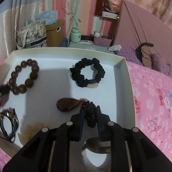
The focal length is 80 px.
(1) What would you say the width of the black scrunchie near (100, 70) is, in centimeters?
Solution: roughly 6.2cm
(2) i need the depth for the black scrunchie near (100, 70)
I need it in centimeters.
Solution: roughly 15.7cm
